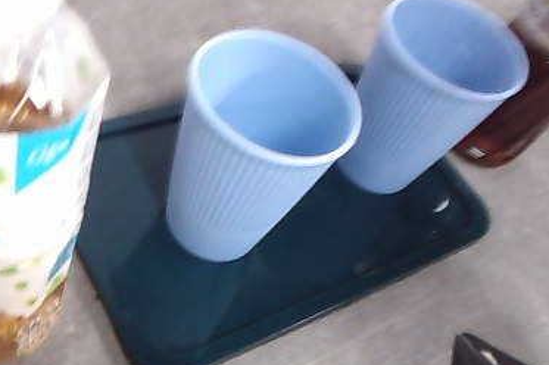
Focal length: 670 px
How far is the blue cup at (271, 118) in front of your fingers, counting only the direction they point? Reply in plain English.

Approximately 0.251 m.

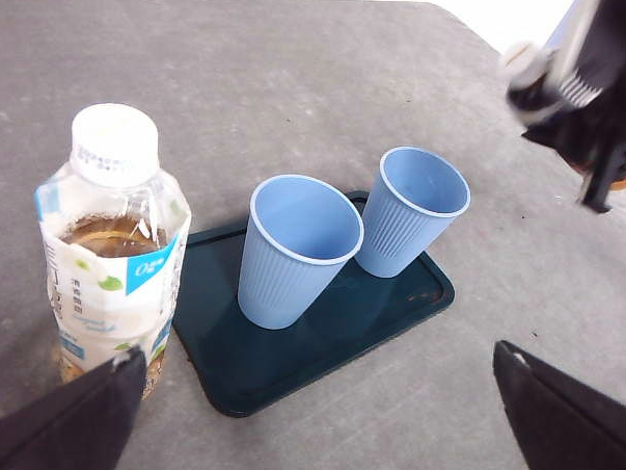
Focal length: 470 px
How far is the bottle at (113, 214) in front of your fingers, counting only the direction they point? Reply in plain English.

Approximately 0.078 m.

